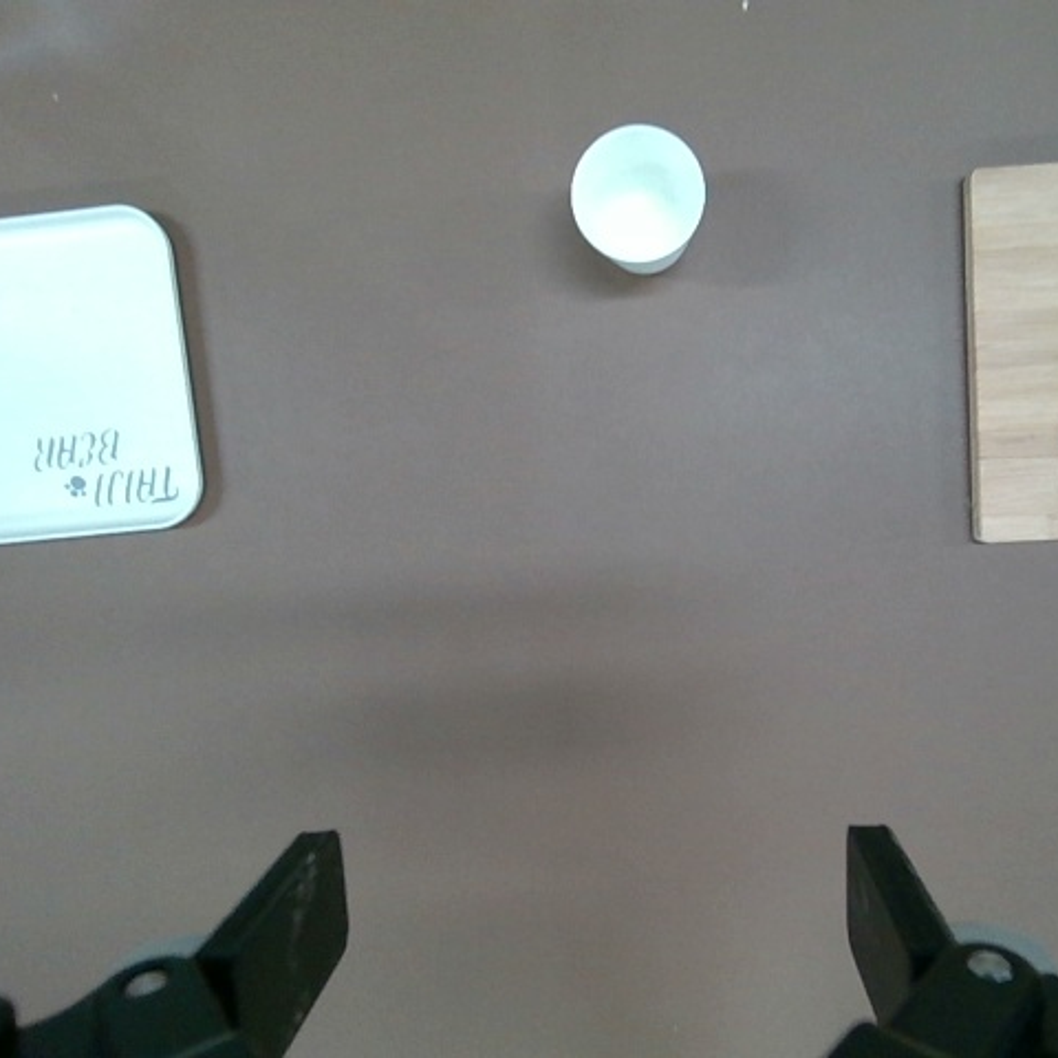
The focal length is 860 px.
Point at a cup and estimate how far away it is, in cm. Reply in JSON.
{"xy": [638, 181], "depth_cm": 51.8}
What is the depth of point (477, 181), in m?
0.569
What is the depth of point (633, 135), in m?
0.483
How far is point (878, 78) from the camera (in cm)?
54.9
